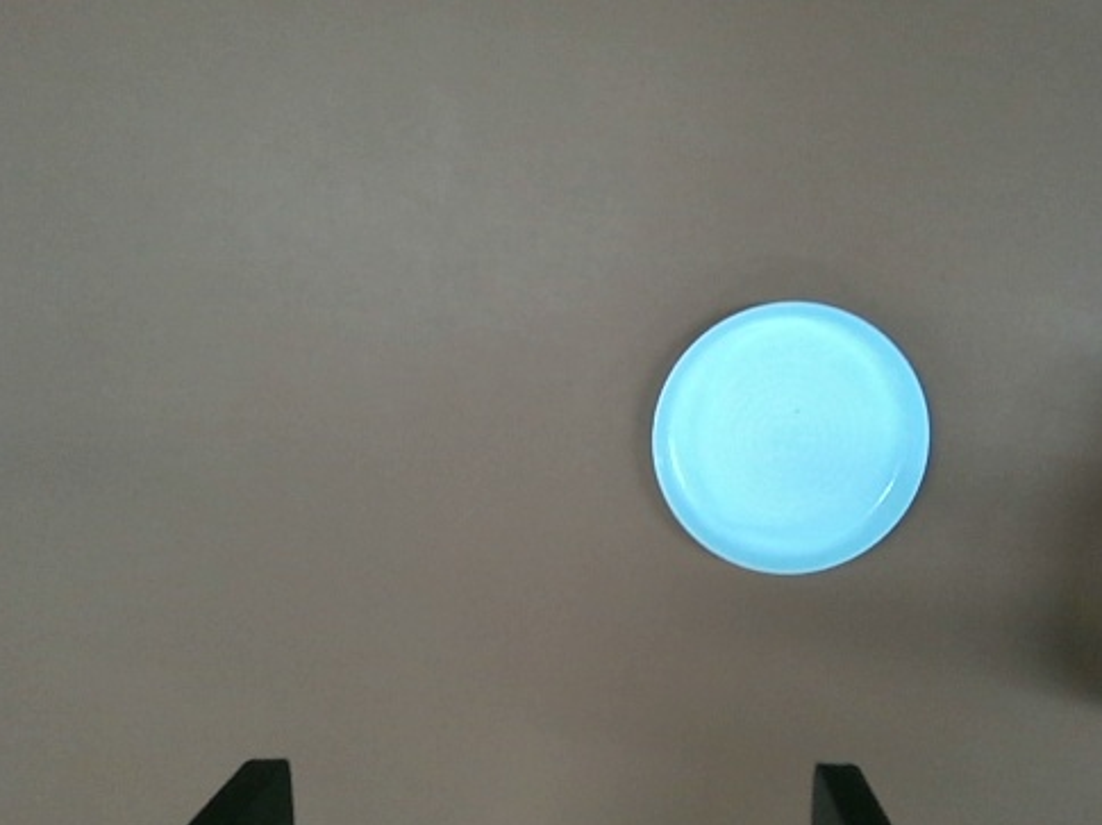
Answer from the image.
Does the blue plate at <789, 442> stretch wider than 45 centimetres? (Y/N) N
